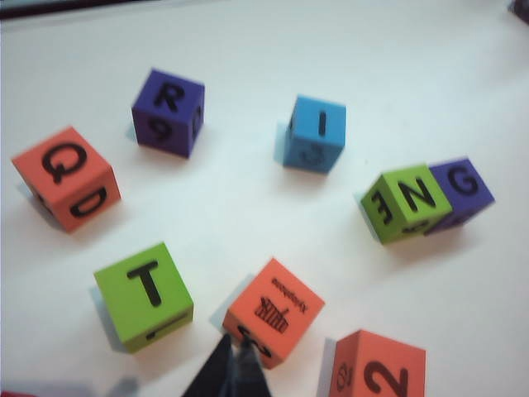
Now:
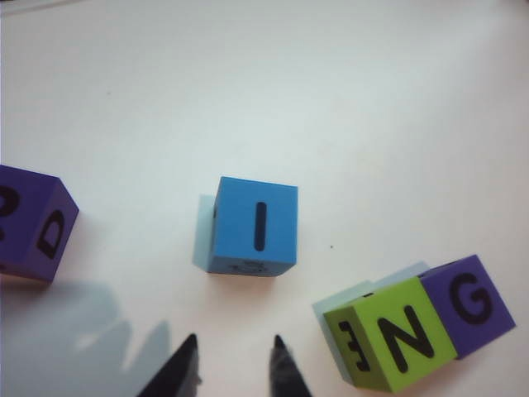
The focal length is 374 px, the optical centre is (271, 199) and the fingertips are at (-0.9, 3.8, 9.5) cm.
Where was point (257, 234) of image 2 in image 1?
[320, 127]
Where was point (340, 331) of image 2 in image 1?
[372, 203]
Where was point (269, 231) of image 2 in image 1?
[327, 127]
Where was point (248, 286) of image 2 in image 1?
[308, 179]
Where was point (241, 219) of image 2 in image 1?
[310, 119]
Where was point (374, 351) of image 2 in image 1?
[395, 198]
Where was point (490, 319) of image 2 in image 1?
[476, 194]
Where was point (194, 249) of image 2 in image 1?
[274, 152]
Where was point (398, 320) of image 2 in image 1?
[412, 184]
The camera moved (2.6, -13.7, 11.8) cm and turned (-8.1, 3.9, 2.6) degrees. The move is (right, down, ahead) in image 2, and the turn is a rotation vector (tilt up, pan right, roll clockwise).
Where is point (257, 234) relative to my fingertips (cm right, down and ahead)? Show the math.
Same point in image 1: (320, 127)
Lens distortion: small
Corrected for the turn = (320, 127) rotated by (8.1, -3.9, -2.6) degrees = (291, 69)
Shift in y = 69 - 234 = -165 px
Pixels from centre = 69 - 199 = -130 px
Depth = (focal length × move down - pixels from centre × move ahead) / shift = (374 × (-13.7) - (-130) × 11.8) / (-165) = (-5123.8 - (-1534)) / (-165) = -3589.8 / (-165) = 21.8 cm
Right of the camera = (x - centre x) × depth / focal length = (257 - 271) × 21.8 / 374 = -0.8 cm
Down from the camera = (y - centre y) × depth / focal length = (234 - 199) × 21.8 / 374 = 2.0 cm
Offset = (right, down, depth) - fingertips = (-0.8, 2.0, 21.8) - (-0.9, 3.8, 9.5) = (0.1, -1.8, 12.3) cm
Would the fingertips close on that exact spot? no
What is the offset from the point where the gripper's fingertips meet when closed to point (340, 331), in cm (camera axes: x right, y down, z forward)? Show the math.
Same point in image 1: (372, 203)
Lens distortion: small
Corrected for the turn = (372, 203) rotated by (8.1, -3.9, -2.6) degrees = (345, 146)
Shift in y = 146 - 331 = -185 px
Pixels from centre = 146 - 199 = -53 px
Depth = (focal length × move down - pixels from centre × move ahead) / shift = (374 × (-13.7) - (-53) × 11.8) / (-185) = (-5123.8 - (-625.4)) / (-185) = -4498.4 / (-185) = 24.3 cm
Right of the camera = (x - centre x) × depth / focal length = (340 - 271) × 24.3 / 374 = 4.5 cm
Down from the camera = (y - centre y) × depth / focal length = (331 - 199) × 24.3 / 374 = 8.6 cm
Offset = (right, down, depth) - fingertips = (4.5, 8.6, 24.3) - (-0.9, 3.8, 9.5) = (5.4, 4.8, 14.8) cm
Would the fingertips close on that exact spot? no
